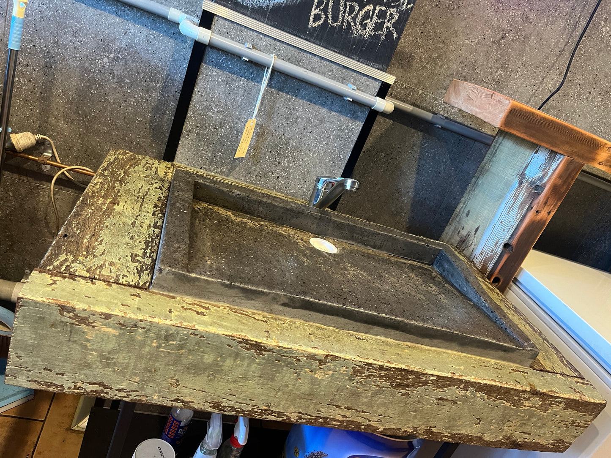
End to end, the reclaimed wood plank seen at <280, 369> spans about 1.07 meters.
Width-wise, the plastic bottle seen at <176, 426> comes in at 0.06 meters.
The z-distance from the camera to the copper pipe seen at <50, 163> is 1.34 meters.
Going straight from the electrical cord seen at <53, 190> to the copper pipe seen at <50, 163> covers 0.10 meters.
